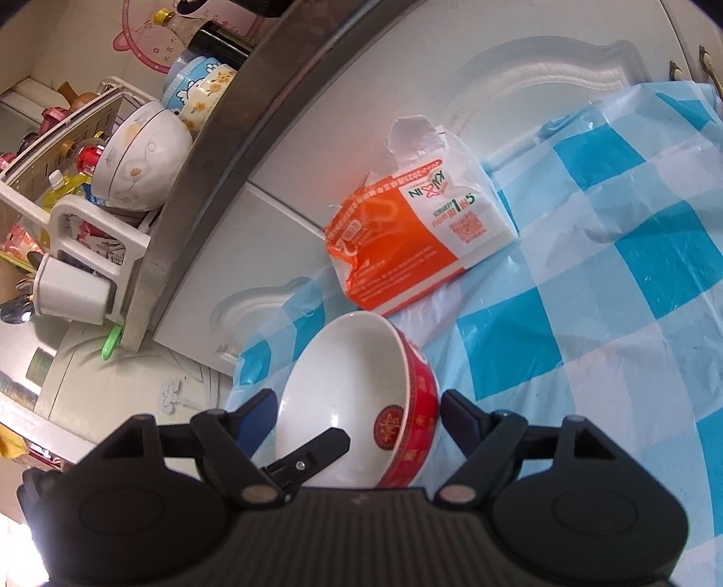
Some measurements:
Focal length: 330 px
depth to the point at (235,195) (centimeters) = 28.1
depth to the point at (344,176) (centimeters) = 26.5
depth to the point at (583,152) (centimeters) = 17.5
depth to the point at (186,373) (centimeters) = 60.9
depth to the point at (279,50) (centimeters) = 16.0
